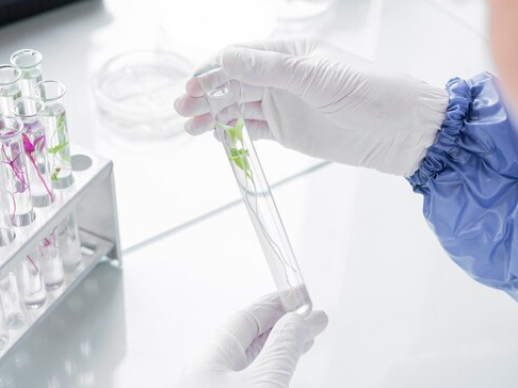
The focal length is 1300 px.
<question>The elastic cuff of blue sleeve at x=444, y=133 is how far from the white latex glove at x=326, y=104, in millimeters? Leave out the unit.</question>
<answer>79</answer>
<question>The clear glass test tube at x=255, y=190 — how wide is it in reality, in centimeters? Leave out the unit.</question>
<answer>1.7</answer>
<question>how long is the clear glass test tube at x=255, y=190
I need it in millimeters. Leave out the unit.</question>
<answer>165</answer>
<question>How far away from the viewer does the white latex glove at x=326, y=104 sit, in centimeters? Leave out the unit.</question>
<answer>84.7</answer>
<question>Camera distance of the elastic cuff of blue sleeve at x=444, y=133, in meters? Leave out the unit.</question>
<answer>0.848</answer>
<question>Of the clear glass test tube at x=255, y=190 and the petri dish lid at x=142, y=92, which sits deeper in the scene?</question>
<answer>petri dish lid</answer>
